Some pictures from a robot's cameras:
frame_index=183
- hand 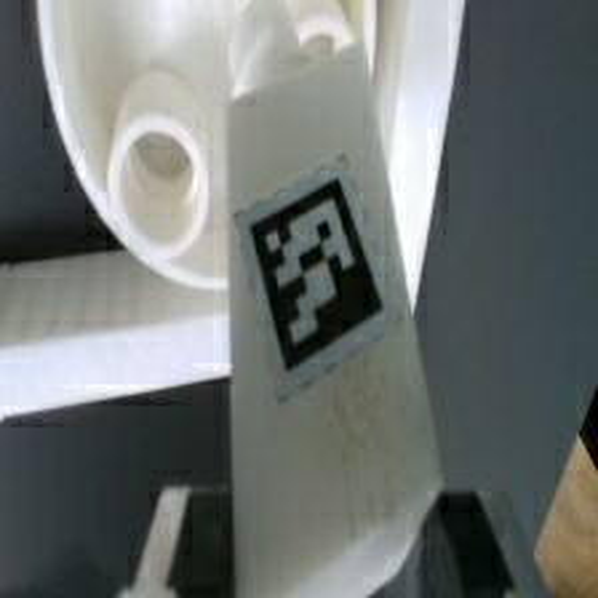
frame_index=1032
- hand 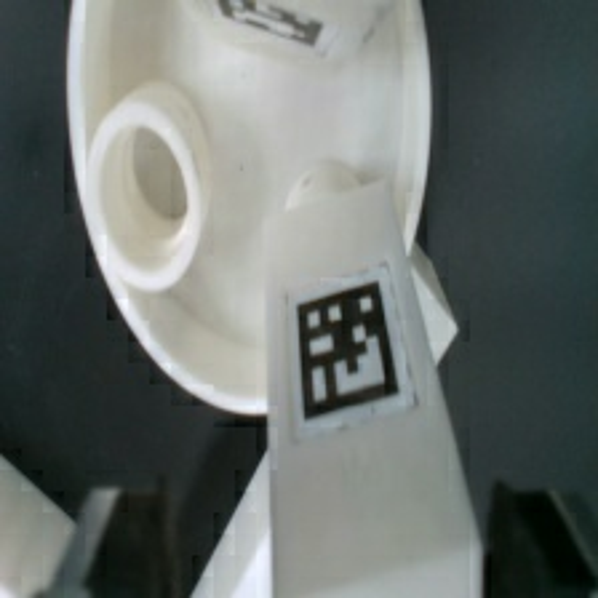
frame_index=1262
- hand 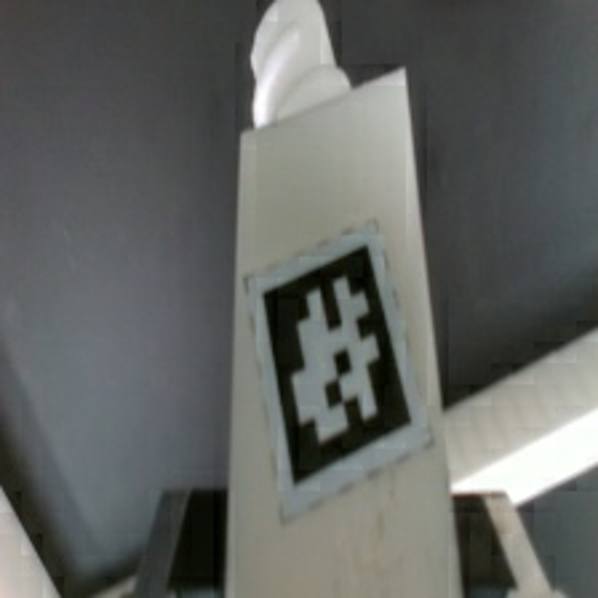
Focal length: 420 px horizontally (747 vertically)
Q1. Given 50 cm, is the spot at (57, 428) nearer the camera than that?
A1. yes

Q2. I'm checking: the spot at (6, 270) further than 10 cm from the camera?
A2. yes

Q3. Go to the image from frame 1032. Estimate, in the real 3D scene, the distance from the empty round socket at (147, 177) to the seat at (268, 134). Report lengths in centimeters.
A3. My estimate is 4.3 cm.

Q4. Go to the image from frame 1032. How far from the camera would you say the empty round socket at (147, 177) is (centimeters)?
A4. Depth: 14.7 cm.

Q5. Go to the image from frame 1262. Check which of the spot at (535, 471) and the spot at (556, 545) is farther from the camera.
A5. The spot at (556, 545) is further away.

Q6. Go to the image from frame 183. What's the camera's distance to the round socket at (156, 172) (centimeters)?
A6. Somewhere near 15.2 cm.

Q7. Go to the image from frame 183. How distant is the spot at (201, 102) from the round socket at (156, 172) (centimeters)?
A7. I get 2.4 cm.

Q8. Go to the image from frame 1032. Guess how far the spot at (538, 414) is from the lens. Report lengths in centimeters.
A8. Close to 18.1 cm.

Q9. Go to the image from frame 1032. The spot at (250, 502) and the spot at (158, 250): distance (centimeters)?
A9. Just about 7.3 cm.

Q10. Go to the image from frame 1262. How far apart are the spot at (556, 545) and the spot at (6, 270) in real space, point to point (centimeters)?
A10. It's about 32.1 cm.

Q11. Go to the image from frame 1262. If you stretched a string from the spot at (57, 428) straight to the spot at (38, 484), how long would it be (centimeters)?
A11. Just about 2.7 cm.

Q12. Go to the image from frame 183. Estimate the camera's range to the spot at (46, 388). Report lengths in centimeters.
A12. Around 16.1 cm.

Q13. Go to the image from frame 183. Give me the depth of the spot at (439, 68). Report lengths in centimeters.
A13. The spot at (439, 68) sits about 14.3 cm away.

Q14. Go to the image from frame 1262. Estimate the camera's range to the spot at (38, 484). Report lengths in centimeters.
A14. About 23.1 cm.

